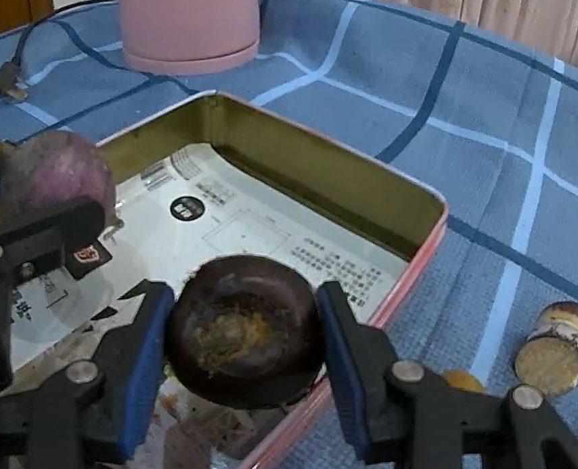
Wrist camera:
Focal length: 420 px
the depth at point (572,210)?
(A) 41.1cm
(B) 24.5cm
B
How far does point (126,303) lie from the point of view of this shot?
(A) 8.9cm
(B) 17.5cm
B
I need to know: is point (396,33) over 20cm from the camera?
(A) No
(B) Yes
B
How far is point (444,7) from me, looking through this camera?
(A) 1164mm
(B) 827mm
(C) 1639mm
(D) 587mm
A
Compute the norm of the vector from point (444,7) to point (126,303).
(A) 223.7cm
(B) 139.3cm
B
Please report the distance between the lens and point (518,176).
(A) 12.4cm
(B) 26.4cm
B
